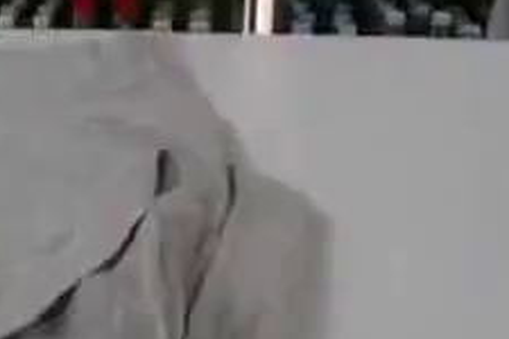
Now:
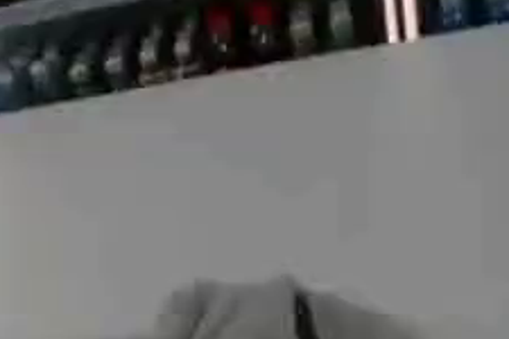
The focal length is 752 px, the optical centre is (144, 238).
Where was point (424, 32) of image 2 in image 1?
hidden
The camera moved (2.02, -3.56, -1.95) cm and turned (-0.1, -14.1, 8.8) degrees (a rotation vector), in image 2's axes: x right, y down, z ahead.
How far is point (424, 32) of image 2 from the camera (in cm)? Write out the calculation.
Match in image 1: hidden, so can't triangulate
Depth by eye ≈ 119.0 cm
